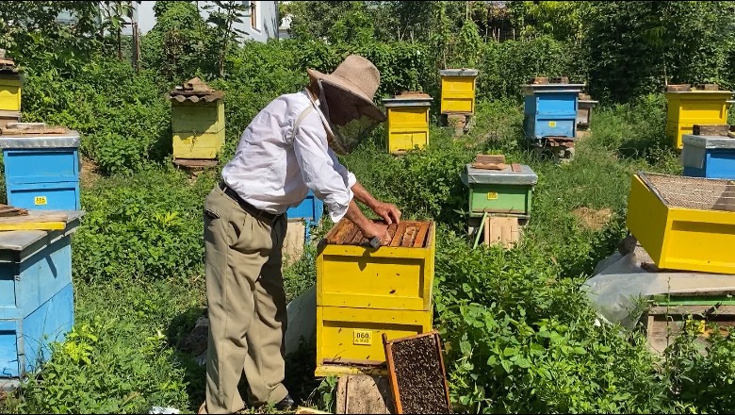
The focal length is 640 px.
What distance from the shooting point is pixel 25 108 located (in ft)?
27.5

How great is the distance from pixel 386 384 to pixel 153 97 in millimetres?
7652

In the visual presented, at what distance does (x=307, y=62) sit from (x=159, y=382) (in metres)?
8.95

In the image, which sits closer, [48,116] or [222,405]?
[222,405]

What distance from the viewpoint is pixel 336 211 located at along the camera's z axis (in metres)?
2.71

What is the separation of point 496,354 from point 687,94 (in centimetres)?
642

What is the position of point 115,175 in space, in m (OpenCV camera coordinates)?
(-2.97, -0.37, 7.52)

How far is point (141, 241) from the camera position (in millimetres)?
4941

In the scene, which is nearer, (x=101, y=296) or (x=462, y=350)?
(x=462, y=350)

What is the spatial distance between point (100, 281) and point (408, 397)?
2.90 m

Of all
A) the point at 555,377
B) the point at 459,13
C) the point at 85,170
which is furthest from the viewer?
the point at 459,13

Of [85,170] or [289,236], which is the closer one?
[289,236]

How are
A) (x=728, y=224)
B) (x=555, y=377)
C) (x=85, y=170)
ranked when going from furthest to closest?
(x=85, y=170), (x=728, y=224), (x=555, y=377)

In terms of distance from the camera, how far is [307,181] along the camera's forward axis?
2.71 meters

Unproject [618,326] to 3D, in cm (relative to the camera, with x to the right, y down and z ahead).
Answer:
(126, 60, 320)

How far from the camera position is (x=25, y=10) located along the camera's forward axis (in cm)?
973

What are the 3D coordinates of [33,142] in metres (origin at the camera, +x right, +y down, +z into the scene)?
(-2.78, -0.54, 5.30)

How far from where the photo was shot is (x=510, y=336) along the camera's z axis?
2939 millimetres

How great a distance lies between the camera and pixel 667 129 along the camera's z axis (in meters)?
8.53

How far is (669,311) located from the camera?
3.32m

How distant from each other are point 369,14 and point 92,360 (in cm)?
1670

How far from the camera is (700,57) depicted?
1092 centimetres

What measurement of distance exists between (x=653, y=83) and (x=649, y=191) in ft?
26.6
